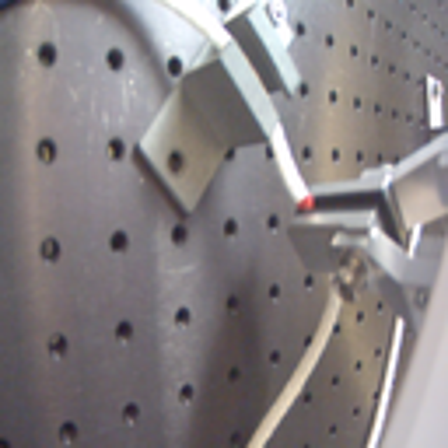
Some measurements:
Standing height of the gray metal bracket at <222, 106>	2.8 centimetres
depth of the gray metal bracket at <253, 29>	12.3 centimetres
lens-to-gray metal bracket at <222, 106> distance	13.0 centimetres
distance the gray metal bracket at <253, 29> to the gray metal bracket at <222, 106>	2.4 centimetres
